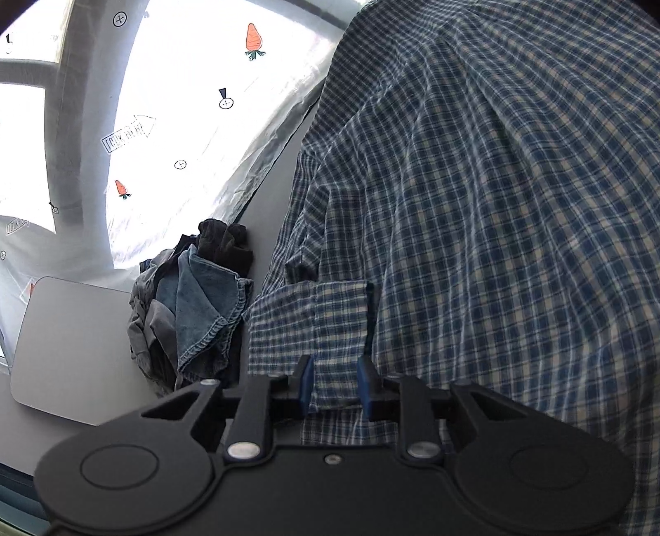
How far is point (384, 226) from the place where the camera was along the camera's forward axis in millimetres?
224

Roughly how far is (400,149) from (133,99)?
528mm

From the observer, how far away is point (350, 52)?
0.29 metres

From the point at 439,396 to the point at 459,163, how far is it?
0.15m

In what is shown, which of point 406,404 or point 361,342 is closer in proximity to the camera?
point 406,404

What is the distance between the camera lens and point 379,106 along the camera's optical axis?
0.782 ft

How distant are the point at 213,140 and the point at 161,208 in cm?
26.0

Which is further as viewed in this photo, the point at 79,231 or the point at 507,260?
the point at 79,231

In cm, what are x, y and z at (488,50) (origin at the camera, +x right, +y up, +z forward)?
(10.8, 16.7, 15.0)

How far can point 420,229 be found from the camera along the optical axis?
7.30 inches

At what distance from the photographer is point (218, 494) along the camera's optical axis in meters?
0.04

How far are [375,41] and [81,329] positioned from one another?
908mm

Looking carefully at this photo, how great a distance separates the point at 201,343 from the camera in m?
0.45

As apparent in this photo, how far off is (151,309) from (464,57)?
59.0 centimetres

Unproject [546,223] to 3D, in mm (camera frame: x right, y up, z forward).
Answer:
(94, 28, 112)

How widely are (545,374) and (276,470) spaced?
0.369ft

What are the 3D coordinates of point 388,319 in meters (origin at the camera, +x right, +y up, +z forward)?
(0.033, -0.021, 0.190)

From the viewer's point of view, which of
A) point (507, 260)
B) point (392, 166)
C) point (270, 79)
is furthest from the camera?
point (270, 79)

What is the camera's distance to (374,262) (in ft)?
0.73

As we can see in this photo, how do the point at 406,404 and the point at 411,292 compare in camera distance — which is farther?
the point at 411,292

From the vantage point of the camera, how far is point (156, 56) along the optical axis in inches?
13.63

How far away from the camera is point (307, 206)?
277 millimetres

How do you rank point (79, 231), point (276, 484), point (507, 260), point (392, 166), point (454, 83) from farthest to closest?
1. point (79, 231)
2. point (392, 166)
3. point (454, 83)
4. point (507, 260)
5. point (276, 484)
